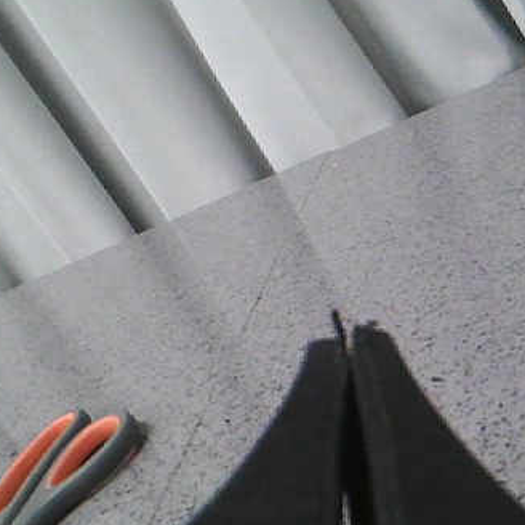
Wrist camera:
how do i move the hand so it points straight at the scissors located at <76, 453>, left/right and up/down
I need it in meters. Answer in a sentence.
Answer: You point straight at the scissors located at <76, 453> after moving 0.130 metres to the left and 0.184 metres down.
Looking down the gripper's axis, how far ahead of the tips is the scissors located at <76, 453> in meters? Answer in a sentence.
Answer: The forward offset of the scissors located at <76, 453> from the gripper's fingertips along the tool axis is 0.211 metres.
